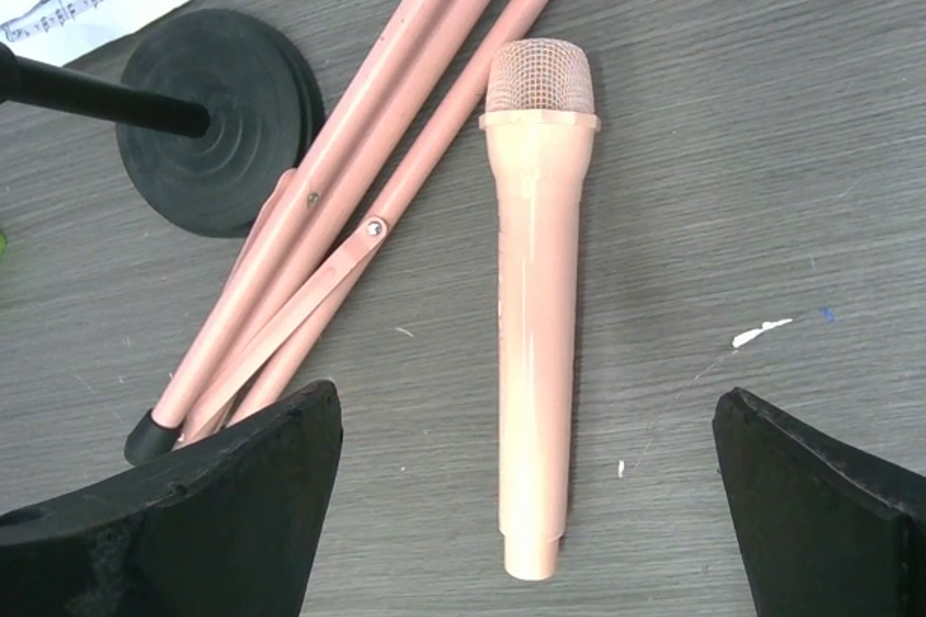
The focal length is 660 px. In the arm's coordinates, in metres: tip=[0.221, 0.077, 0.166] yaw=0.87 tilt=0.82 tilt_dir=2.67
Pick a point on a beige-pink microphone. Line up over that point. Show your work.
Beige-pink microphone: at (540, 121)
Spot straight below the gripper: (614, 333)
Gap right in the image: about -0.023 m
Gap up in the image: about 0.086 m
Image right, in the arm's axes = (cos(yaw), sin(yaw)) = (cos(0.87), sin(0.87)) = (0.645, 0.764)
Image up, in the arm's axes = (-sin(yaw), cos(yaw)) = (-0.764, 0.645)
Move = gap right * image right + gap up * image up = -0.023 * (0.645, 0.764) + 0.086 * (-0.764, 0.645) = (-0.081, 0.038) m
Goal = tip + move = (0.221, 0.077) + (-0.081, 0.038) = (0.140, 0.115) m
Distance to move = sqrt((-0.081)^2 + 0.038^2) = 0.089 m
Already lined up (within 0.02 m)? 0.089 >= 0.02, so no
